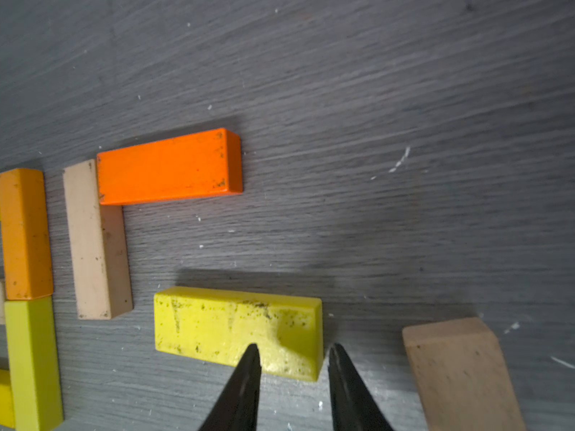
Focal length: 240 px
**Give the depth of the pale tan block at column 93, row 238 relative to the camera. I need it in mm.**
Around 145 millimetres.

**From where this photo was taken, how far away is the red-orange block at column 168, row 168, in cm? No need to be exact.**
Around 13 centimetres.

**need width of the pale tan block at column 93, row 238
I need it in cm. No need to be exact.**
Around 3 centimetres.

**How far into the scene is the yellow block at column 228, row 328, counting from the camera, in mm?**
Around 112 millimetres.

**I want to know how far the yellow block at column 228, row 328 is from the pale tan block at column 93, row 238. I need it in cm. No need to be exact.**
Around 10 centimetres.

